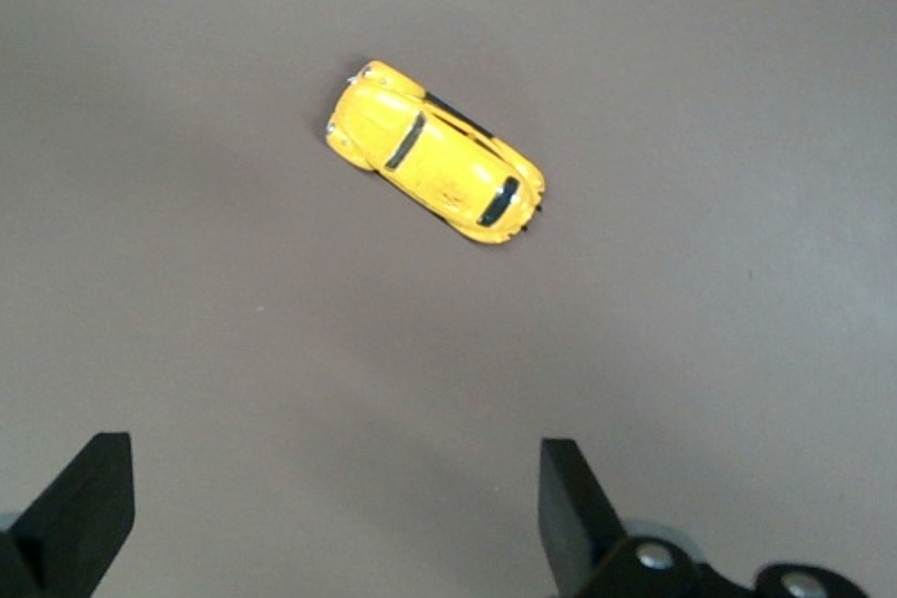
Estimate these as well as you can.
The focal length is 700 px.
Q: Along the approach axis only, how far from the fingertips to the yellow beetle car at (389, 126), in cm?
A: Close to 16.0 centimetres.
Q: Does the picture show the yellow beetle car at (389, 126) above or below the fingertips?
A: The yellow beetle car at (389, 126) appears above the fingertips in the picture.
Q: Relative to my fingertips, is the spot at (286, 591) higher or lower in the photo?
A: The spot at (286, 591) is lower in the photo.
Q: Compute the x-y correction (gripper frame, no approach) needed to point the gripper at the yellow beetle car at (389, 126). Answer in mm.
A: In the end effector's frame, pointing the fingers straight at the yellow beetle car at (389, 126) calls for a shift of 13 millimetres right and 75 millimetres up.
